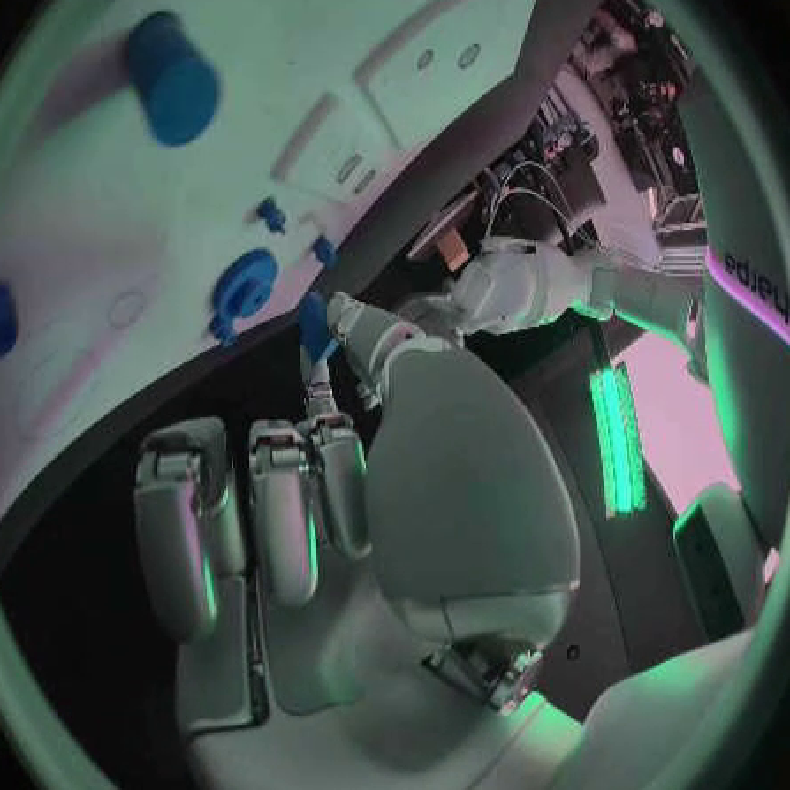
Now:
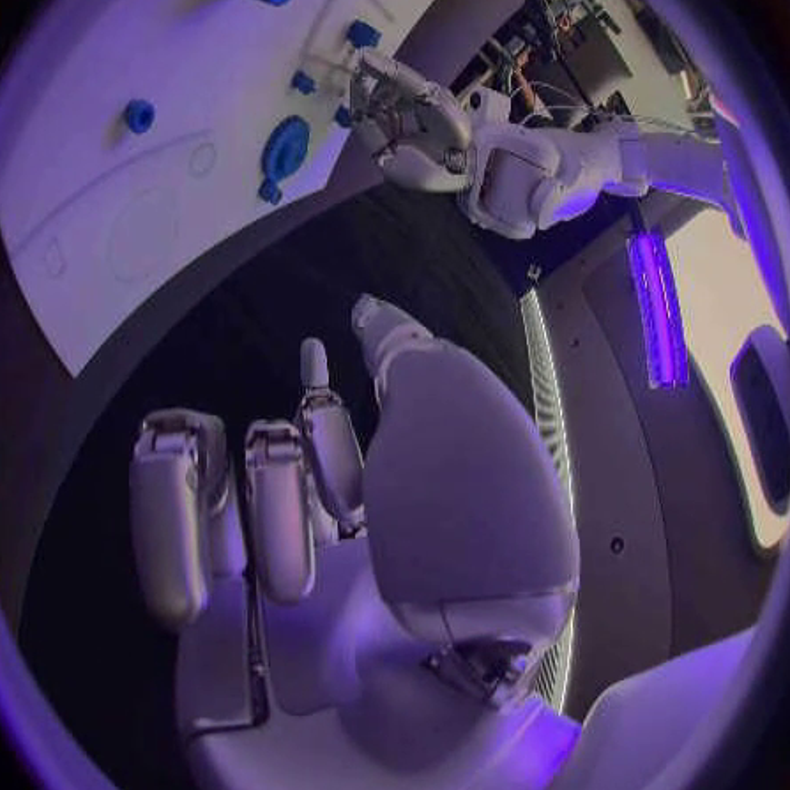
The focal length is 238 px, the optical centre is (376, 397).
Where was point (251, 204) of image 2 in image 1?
[197, 340]
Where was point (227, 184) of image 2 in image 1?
[163, 328]
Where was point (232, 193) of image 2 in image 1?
[171, 334]
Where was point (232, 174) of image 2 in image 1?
[170, 317]
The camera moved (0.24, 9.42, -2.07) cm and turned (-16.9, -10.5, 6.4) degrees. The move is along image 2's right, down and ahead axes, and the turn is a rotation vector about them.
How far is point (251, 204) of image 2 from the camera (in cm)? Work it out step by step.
In image 1: (197, 340)
Lens distortion: too large to triangulate
Depth ~ 21.8 cm
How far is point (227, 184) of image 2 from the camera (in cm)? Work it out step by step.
In image 1: (163, 328)
Lens distortion: too large to triangulate
Depth ~ 16.2 cm
